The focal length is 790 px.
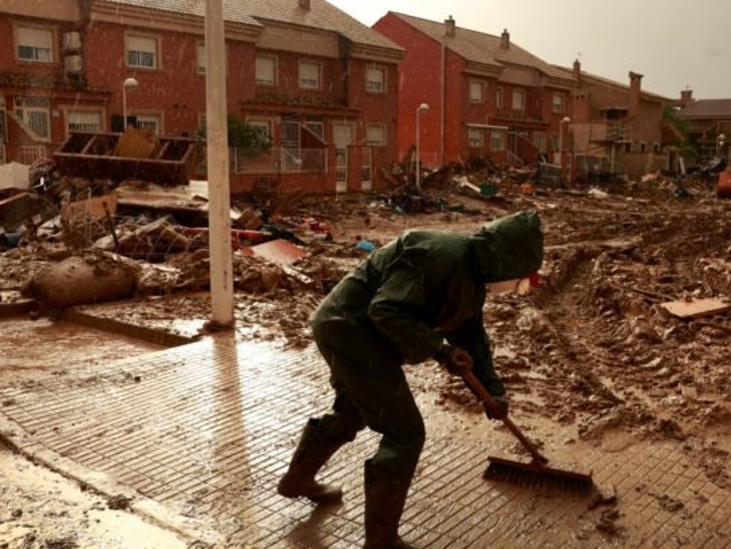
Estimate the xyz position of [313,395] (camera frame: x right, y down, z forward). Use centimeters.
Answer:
(-39, 93, 604)

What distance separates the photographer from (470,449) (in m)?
4.85

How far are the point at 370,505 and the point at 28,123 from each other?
2571cm

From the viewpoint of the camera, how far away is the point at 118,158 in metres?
17.5

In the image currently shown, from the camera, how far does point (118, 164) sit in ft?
57.5

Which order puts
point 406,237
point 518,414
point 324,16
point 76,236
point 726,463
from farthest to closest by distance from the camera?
1. point 324,16
2. point 76,236
3. point 518,414
4. point 726,463
5. point 406,237

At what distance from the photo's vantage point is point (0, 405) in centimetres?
565

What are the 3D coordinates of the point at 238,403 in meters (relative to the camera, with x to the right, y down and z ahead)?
(-0.93, 0.95, 5.85)

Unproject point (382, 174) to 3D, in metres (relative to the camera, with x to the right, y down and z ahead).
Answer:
(0.77, -4.51, 36.22)

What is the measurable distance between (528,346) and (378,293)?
453cm

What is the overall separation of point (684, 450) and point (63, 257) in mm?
10962

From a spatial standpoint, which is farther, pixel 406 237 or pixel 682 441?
pixel 682 441

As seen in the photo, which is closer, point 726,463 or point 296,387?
point 726,463

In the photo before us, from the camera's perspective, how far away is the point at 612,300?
9.58 m

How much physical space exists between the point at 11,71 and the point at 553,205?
1896 cm

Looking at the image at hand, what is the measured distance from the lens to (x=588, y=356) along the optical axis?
7.14 meters

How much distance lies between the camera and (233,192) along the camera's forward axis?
28.2 meters

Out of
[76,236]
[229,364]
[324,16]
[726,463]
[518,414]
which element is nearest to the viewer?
[726,463]

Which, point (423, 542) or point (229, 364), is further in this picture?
point (229, 364)

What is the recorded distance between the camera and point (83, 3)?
1084 inches

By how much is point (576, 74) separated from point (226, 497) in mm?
57193

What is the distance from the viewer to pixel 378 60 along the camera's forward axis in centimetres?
3698

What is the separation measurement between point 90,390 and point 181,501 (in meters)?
2.26
